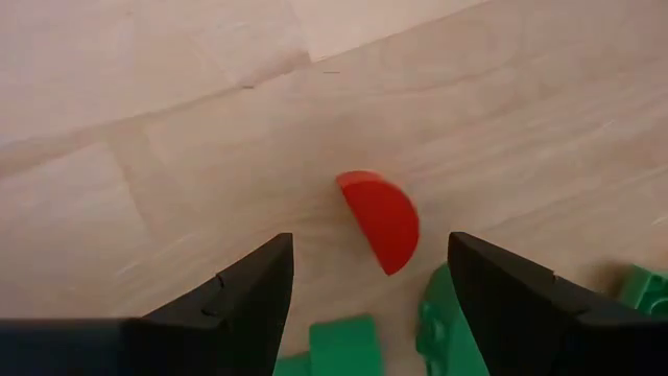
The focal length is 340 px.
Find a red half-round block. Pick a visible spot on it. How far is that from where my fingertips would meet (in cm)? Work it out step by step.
Where the fingertips would meet: pixel (368, 250), depth ≈ 11.0 cm
Red half-round block: pixel (380, 218), depth ≈ 11.8 cm
Ahead = object depth - fingertip depth = 11.8 - 11.0 = 0.8 cm
Right of the fingertips ≈ 0.5 cm
Down from the fingertips ≈ -1.0 cm
Total distance = √(ahead² + right² + down²) = √(0.8² + 0.5² + (-1.0)²) = 1.4 cm
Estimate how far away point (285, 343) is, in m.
0.158
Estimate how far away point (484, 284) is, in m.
0.083
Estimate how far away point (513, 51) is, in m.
0.140
